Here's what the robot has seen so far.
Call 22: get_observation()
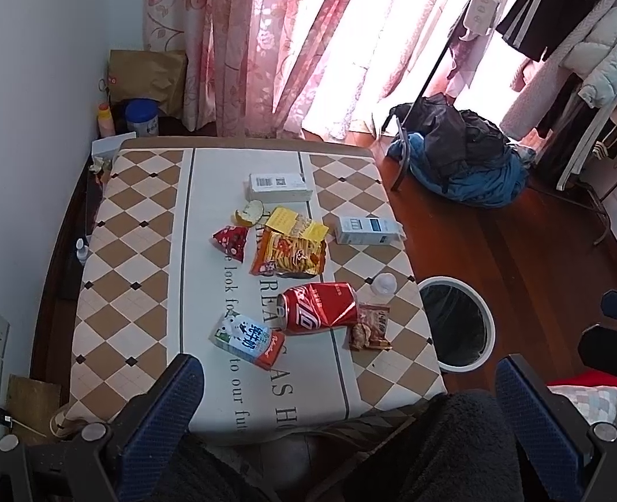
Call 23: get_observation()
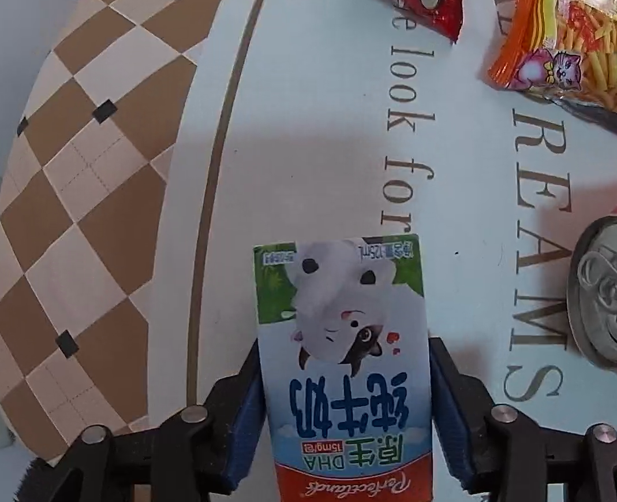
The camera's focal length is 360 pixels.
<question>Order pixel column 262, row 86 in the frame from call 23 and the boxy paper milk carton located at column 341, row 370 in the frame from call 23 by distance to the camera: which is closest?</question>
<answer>boxy paper milk carton located at column 341, row 370 in the frame from call 23</answer>
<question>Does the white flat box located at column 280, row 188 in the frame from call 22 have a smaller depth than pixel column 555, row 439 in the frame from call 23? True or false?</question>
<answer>False</answer>
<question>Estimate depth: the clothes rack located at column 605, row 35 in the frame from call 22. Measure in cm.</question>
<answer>70.2</answer>
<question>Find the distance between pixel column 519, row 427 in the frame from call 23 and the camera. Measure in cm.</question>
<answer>6.2</answer>
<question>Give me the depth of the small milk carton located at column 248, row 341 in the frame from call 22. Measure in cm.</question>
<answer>46.5</answer>
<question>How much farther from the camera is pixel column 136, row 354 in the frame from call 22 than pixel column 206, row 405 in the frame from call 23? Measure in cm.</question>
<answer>36.6</answer>
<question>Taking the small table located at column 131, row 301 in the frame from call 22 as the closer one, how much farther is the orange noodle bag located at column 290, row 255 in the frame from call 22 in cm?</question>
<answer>8.5</answer>
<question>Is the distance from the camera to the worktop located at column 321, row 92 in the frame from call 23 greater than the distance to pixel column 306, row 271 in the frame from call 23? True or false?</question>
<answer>True</answer>
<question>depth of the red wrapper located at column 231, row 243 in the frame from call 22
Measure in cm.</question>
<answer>55.7</answer>
